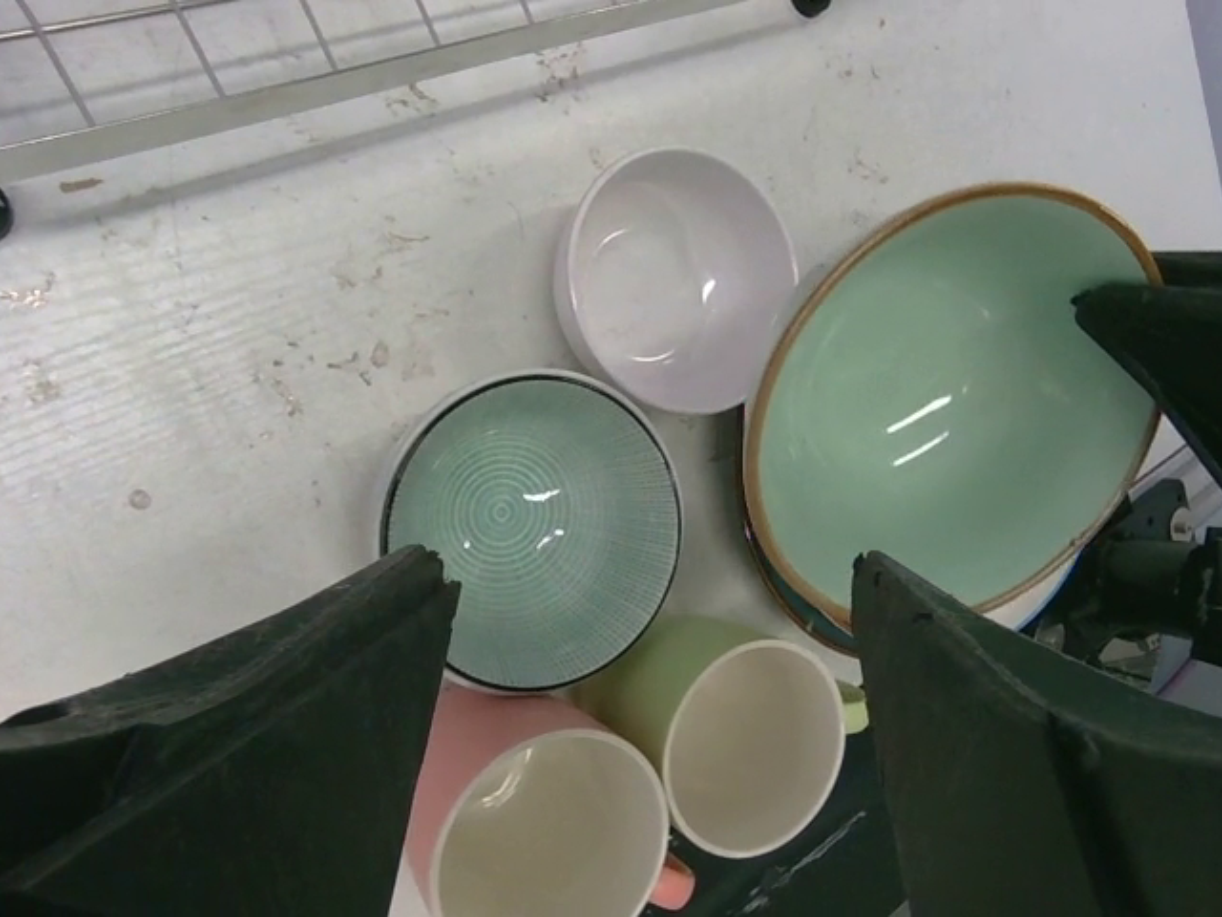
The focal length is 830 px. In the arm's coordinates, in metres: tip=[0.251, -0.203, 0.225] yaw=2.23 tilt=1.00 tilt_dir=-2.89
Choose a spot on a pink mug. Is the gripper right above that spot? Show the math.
Pink mug: pixel (537, 824)
Going straight down, the gripper lands at: (420, 513)
Offset right in the picture ≈ 0.043 m
Offset up in the picture ≈ -0.119 m
Picture right, in the arm's axes = (cos(yaw), sin(yaw)) = (cos(2.23), sin(2.23)) = (-0.612, 0.790)
Picture up, in the arm's axes = (-sin(yaw), cos(yaw)) = (-0.790, -0.612)
Move = offset right · picture right + offset up · picture up = 0.043 · (-0.612, 0.790) + (-0.119) · (-0.790, -0.612) = (0.068, 0.107) m
New position = tip + move = (0.251, -0.203) + (0.068, 0.107) = (0.319, -0.096) m
Length of the move = √(0.068² + 0.107²) = 0.127 m
Lined up (within 0.02 m)? 0.127 ≥ 0.02, so no
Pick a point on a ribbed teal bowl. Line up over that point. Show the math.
Ribbed teal bowl: pixel (531, 509)
Going straight down, the gripper lands at: (420, 513)
Offset right in the picture ≈ 0.047 m
Offset up in the picture ≈ 0.000 m
Picture right, in the arm's axes = (cos(yaw), sin(yaw)) = (cos(2.23), sin(2.23)) = (-0.612, 0.790)
Picture up, in the arm's axes = (-sin(yaw), cos(yaw)) = (-0.790, -0.612)
Move = offset right · picture right + offset up · picture up = 0.047 · (-0.612, 0.790) + 0.000 · (-0.790, -0.612) = (-0.029, 0.037) m
New position = tip + move = (0.251, -0.203) + (-0.029, 0.037) = (0.222, -0.166) m
Length of the move = √((-0.029)² + 0.037²) = 0.047 m
Lined up to begin with (within 0.02 m)? 0.047 ≥ 0.02, so no
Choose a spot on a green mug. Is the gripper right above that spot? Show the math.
Green mug: pixel (737, 736)
Going straight down, the gripper lands at: (420, 513)
Offset right in the picture ≈ 0.129 m
Offset up in the picture ≈ -0.096 m
Picture right, in the arm's axes = (cos(yaw), sin(yaw)) = (cos(2.23), sin(2.23)) = (-0.612, 0.790)
Picture up, in the arm's axes = (-sin(yaw), cos(yaw)) = (-0.790, -0.612)
Move = offset right · picture right + offset up · picture up = 0.129 · (-0.612, 0.790) + (-0.096) · (-0.790, -0.612) = (-0.003, 0.161) m
New position = tip + move = (0.251, -0.203) + (-0.003, 0.161) = (0.248, -0.042) m
Length of the move = √((-0.003)² + 0.161²) = 0.161 m
Lined up (within 0.02 m)? 0.161 ≥ 0.02, so no
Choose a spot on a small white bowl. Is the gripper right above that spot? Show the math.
Small white bowl: pixel (674, 277)
Going straight down, the gripper lands at: (420, 513)
Offset right in the picture ≈ 0.128 m
Offset up in the picture ≈ 0.106 m
Picture right, in the arm's axes = (cos(yaw), sin(yaw)) = (cos(2.23), sin(2.23)) = (-0.612, 0.790)
Picture up, in the arm's axes = (-sin(yaw), cos(yaw)) = (-0.790, -0.612)
Move = offset right · picture right + offset up · picture up = 0.128 · (-0.612, 0.790) + 0.106 · (-0.790, -0.612) = (-0.162, 0.036) m
New position = tip + move = (0.251, -0.203) + (-0.162, 0.036) = (0.089, -0.167) m
Length of the move = √((-0.162)² + 0.036²) = 0.166 m
Lined up (within 0.02 m)? 0.166 ≥ 0.02, so no
